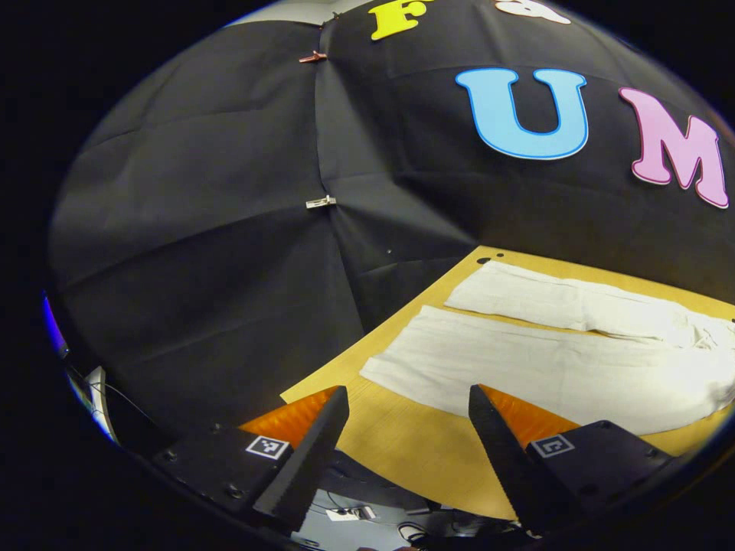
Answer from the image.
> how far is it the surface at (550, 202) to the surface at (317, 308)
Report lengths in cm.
77.1cm.
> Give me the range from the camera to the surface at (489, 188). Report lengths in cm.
55.5cm.
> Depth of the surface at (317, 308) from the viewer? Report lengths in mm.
786mm.
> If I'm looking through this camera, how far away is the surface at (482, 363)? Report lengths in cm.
31.5cm.
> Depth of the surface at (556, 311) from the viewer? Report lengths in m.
0.371m.
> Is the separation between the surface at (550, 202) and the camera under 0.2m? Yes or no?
No.
